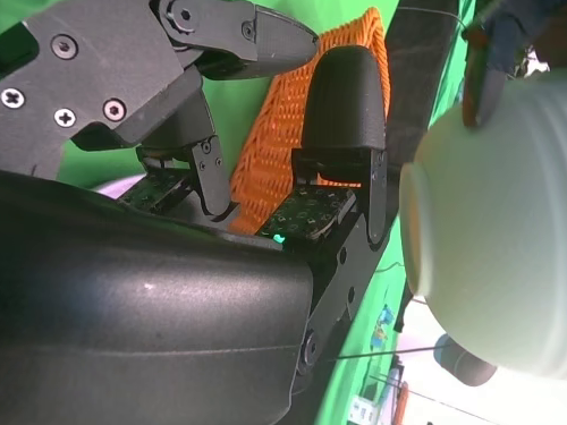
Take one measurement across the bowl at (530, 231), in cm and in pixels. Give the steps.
True size ≈ 15.9 cm
Opposite edges: (518, 81), (548, 377)
Apparent size = √((548 − 518)² + (377 − 81)²) = 298 px
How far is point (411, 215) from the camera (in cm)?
27.3
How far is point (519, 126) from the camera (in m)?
0.21
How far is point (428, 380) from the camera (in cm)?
180.7
